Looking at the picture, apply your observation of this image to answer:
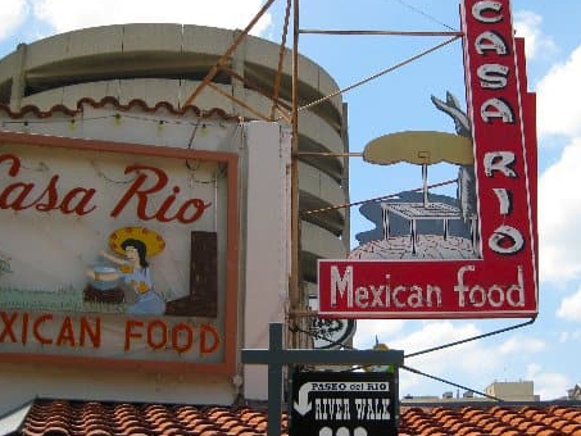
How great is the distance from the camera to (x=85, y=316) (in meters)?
10.9

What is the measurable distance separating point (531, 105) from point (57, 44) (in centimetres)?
4016

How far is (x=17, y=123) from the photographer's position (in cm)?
1170

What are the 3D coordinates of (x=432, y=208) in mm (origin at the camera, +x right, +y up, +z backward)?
(1844, 125, -12117)

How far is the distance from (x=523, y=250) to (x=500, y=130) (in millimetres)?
1623

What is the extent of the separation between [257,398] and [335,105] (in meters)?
41.7

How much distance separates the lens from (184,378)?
36.0ft

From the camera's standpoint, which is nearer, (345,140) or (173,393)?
(173,393)

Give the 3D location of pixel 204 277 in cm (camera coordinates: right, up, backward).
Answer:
(-103, -71, -1120)

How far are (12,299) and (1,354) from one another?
68cm

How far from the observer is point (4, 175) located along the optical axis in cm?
1131

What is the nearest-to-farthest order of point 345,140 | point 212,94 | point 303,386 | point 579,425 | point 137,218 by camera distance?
point 303,386
point 579,425
point 137,218
point 212,94
point 345,140

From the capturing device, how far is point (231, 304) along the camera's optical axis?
1109cm

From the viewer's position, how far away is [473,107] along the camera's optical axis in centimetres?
1220

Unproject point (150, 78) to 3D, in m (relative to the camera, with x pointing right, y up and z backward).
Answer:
(-7.05, 7.02, -47.36)

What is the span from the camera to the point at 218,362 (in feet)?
35.9

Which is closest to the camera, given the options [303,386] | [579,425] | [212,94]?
[303,386]

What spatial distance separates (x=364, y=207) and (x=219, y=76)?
3698cm

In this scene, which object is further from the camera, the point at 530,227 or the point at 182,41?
the point at 182,41

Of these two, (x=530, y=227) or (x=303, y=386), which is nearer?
(x=303, y=386)

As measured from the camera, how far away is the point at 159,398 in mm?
10878

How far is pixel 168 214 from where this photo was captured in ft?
37.6

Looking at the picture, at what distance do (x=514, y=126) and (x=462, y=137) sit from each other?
698 mm
